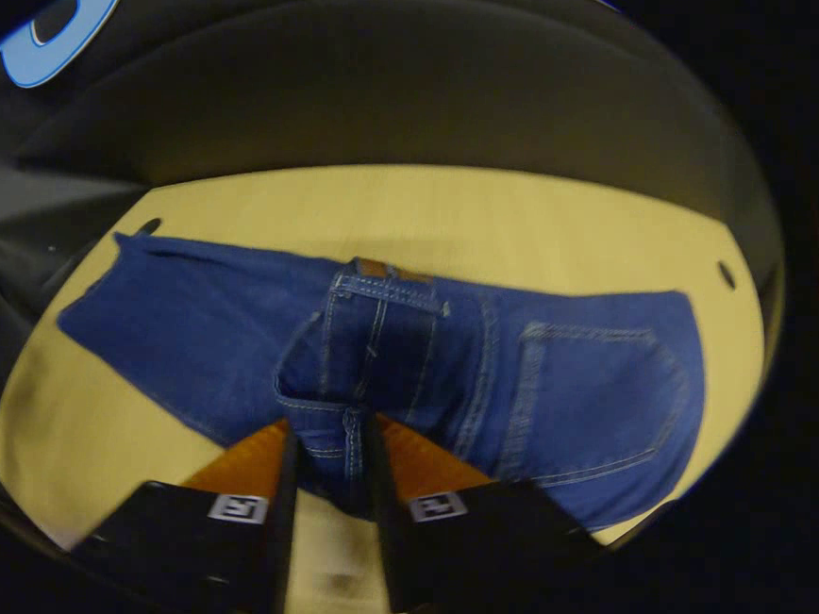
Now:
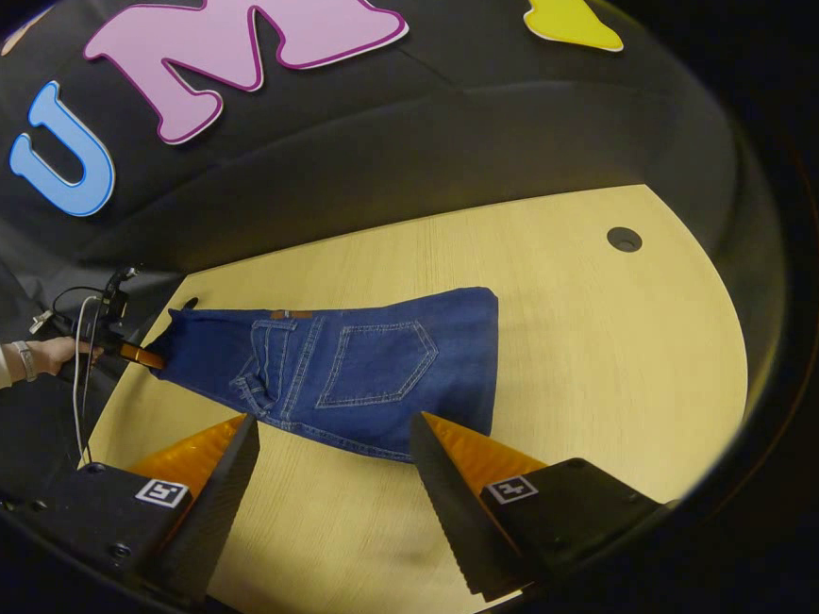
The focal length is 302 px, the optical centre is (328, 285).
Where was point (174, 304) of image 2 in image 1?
[124, 226]
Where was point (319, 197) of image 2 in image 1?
[451, 88]
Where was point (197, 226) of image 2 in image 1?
[202, 97]
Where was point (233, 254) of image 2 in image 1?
[241, 157]
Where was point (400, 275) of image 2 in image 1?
[556, 243]
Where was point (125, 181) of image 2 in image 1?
[118, 12]
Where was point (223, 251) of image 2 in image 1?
[226, 150]
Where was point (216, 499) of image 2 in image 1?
on the gripper
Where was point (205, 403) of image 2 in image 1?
[168, 426]
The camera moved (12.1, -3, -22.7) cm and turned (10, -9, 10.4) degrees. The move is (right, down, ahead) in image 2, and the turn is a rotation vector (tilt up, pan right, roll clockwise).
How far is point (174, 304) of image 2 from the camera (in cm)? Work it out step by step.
Match in image 1: (124, 226)
Lens distortion: too large to triangulate
Depth ≈ 72.2 cm
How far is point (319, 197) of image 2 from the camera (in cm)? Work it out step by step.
Match in image 1: (451, 88)
Lens distortion: too large to triangulate
Depth ≈ 44.2 cm
